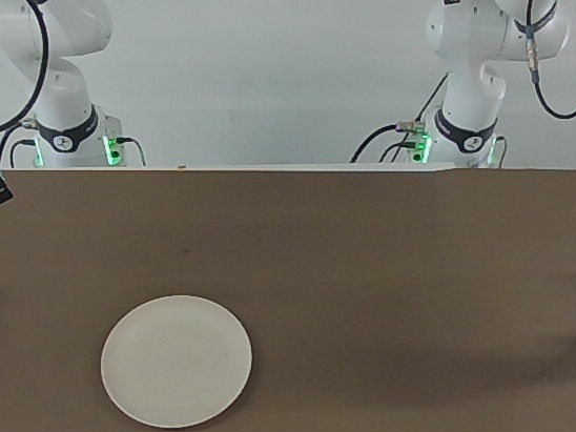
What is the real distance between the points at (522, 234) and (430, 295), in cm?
23.0
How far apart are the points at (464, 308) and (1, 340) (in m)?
0.749
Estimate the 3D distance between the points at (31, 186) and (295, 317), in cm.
57.1
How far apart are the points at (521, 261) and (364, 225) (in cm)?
28.0
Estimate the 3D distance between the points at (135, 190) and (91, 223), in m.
0.107
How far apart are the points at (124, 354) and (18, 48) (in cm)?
57.0
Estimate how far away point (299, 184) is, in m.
1.232
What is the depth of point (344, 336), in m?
1.032
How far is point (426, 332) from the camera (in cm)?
104.0
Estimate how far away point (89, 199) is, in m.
1.203
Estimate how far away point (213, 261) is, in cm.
111.7
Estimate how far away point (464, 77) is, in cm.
119.7
